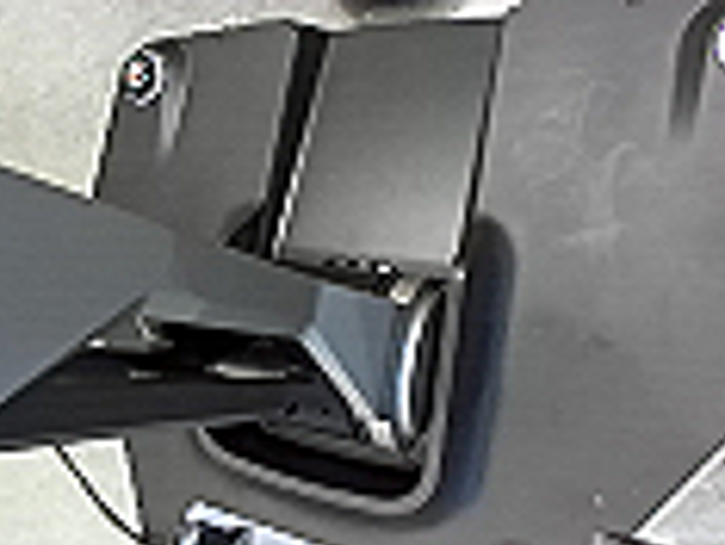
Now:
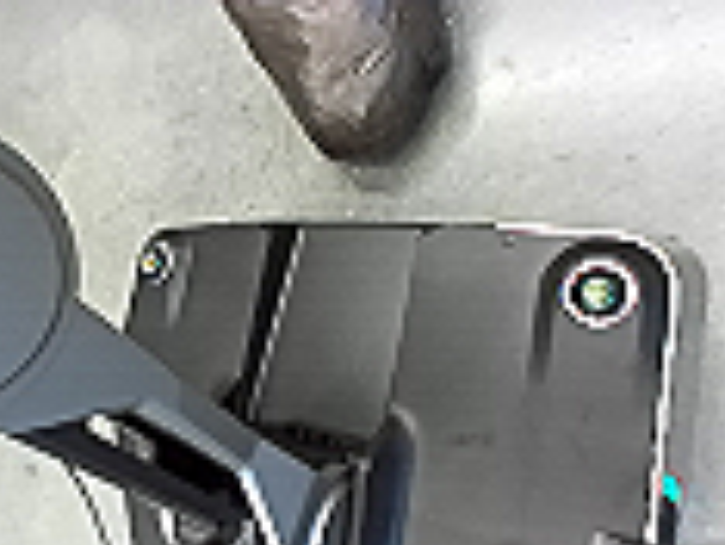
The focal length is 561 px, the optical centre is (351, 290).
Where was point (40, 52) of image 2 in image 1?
out of view
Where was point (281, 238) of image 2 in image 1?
[311, 42]
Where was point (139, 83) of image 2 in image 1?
out of view
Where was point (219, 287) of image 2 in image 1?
[232, 100]
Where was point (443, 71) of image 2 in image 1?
out of view
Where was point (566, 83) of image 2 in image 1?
out of view
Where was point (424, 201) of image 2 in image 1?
hidden
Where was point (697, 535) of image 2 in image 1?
out of view
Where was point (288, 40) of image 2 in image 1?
out of view
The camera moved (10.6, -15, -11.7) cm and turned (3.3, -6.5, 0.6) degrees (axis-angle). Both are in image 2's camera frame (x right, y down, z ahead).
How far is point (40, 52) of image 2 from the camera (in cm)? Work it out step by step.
Same point in image 1: out of view, so can't triangulate
Depth by eye ≈ 144.7 cm
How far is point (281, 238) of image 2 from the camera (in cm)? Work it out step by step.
Same point in image 1: (311, 42)
Lens distortion: small
With the camera's turn undone = (311, 42) rotated by (-3.3, 6.5, -0.6) degrees = (373, 80)
Disparity in y = 80 − 238 = -158 px
Pixels from centre = 80 − 290 = -210 px
Depth = (focal length × move down − pixels from centre × move ahead) / disparity = (561 × (-15) − (-210) × (-11.7)) / (-158) = (-8415 − 2457) / (-158) = -10872 / (-158) = 68.8 cm
